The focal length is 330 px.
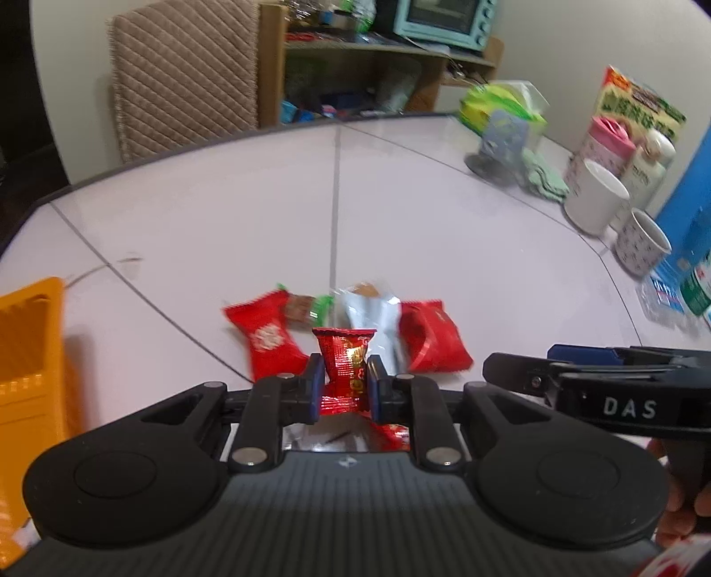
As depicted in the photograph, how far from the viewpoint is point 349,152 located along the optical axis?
16.62 inches

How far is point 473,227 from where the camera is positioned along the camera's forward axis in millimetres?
353

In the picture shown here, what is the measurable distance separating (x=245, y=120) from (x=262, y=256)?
2.731 ft

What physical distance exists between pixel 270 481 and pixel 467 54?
1.408 metres

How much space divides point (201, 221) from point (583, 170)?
488mm

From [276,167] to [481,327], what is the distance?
288 mm

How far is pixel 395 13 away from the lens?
2.688 feet

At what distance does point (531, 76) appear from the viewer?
938mm

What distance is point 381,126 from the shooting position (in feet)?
1.614

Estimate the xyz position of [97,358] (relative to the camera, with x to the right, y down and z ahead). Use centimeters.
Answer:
(-19.3, 6.0, 19.8)

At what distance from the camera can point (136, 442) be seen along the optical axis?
5.6cm

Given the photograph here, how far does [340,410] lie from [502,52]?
1425 millimetres

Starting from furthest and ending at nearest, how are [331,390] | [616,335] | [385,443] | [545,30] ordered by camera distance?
[545,30], [616,335], [385,443], [331,390]

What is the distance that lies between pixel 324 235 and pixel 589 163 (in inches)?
15.77

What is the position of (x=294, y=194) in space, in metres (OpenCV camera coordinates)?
(-0.056, -0.093, 0.347)

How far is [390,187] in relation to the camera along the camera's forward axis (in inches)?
14.92

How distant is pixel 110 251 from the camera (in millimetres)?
263

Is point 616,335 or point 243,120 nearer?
point 616,335

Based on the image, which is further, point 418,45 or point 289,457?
point 418,45

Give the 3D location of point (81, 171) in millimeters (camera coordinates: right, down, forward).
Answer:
(-1025, -425, 921)

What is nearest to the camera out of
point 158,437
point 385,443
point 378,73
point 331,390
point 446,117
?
point 158,437

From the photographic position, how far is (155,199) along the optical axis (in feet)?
1.038

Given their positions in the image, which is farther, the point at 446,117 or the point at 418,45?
the point at 418,45
